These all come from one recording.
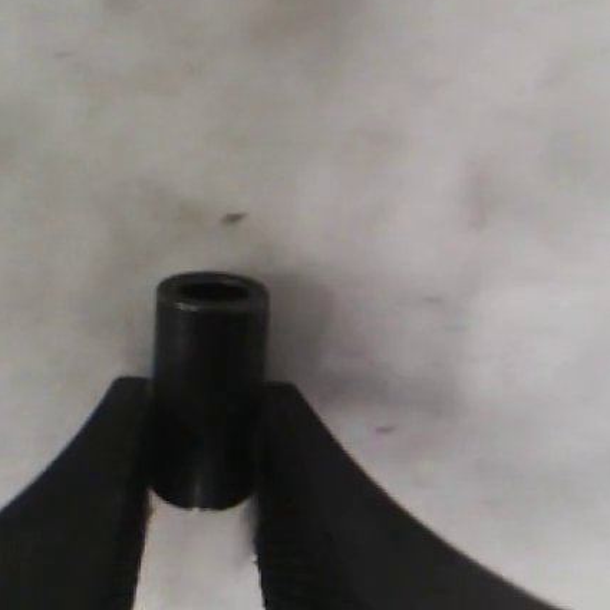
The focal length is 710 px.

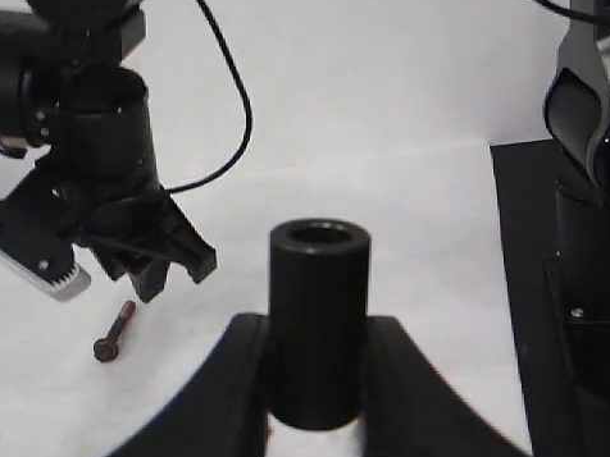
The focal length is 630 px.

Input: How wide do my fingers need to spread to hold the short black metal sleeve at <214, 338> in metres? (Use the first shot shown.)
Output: 0.016 m.
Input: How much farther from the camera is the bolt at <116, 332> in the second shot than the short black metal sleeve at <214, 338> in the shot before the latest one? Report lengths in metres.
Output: 0.421 m.
